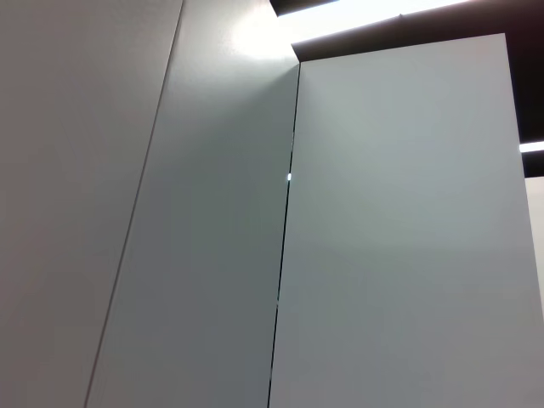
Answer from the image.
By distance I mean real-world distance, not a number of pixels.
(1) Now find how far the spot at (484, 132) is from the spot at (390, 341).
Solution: 40.3 cm
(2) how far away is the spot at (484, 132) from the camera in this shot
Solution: 91.4 cm
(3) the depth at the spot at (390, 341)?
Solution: 81.0 cm
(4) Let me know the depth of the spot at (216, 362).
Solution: 68.5 cm
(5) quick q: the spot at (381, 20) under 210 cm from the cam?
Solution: no
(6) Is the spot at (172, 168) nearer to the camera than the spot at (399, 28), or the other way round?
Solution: the spot at (172, 168)
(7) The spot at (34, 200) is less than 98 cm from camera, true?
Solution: yes
